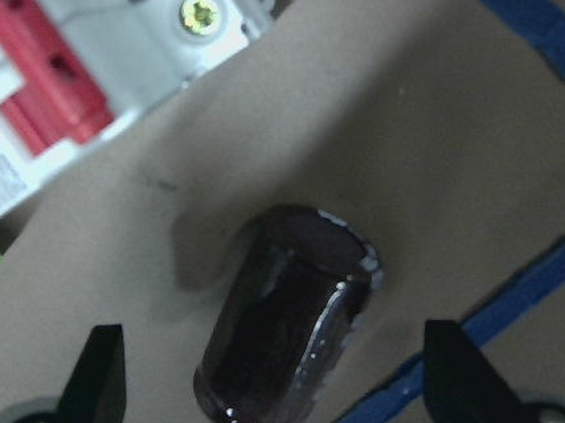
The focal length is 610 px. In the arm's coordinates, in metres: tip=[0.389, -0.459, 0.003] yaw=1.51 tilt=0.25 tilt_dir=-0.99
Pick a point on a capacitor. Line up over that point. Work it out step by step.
Capacitor: pixel (286, 325)
Where the gripper would land: (270, 347)
Error right in the picture ≈ 0.006 m
Error up in the picture ≈ 0.020 m
Picture right, in the arm's axes = (cos(yaw), sin(yaw)) = (cos(1.51), sin(1.51)) = (0.061, 0.998)
Picture up, in the arm's axes = (-sin(yaw), cos(yaw)) = (-0.998, 0.061)
Move = error right · picture right + error up · picture up = 0.006 · (0.061, 0.998) + 0.020 · (-0.998, 0.061) = (-0.020, 0.007) m
Target = tip + move = (0.389, -0.459) + (-0.020, 0.007) = (0.369, -0.452) m
Distance to move = √((-0.020)² + 0.007²) = 0.021 m
Lined up before moving (within 0.02 m)? 0.021 ≥ 0.02, so no
